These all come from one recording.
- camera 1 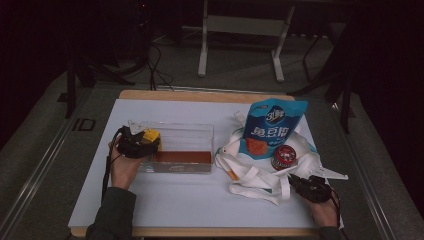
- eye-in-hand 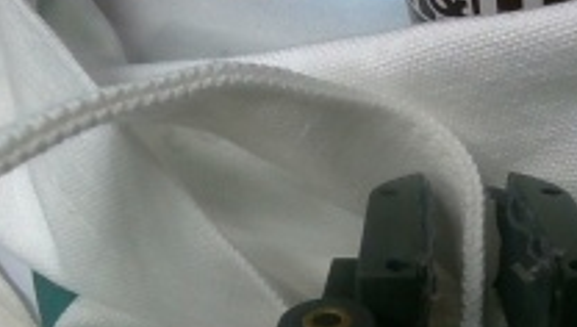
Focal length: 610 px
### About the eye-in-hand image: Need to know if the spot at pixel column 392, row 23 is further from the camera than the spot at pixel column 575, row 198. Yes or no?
yes

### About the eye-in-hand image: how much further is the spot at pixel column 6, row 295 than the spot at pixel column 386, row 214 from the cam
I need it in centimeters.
The front-to-back separation from the spot at pixel column 386, row 214 back to the spot at pixel column 6, row 295 is 7.1 cm.

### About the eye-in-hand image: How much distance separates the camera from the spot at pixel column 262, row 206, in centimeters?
The spot at pixel column 262, row 206 is at a depth of 11.6 cm.

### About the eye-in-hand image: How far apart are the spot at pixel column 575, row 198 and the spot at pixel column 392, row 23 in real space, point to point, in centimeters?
The distance separating the spot at pixel column 575, row 198 and the spot at pixel column 392, row 23 is roughly 10.0 cm.

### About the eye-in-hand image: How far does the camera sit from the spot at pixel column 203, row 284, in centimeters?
Relative to the camera, the spot at pixel column 203, row 284 sits at a depth of 10.7 cm.

